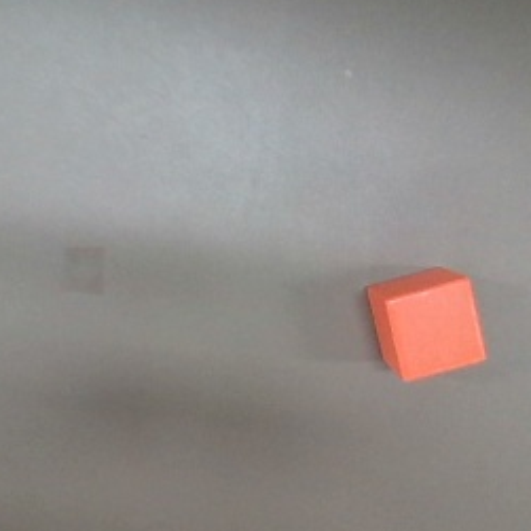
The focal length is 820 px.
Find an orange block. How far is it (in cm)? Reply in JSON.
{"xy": [428, 318], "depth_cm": 45.4}
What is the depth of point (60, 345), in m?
0.498
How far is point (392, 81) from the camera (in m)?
0.483
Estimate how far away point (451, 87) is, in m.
0.484
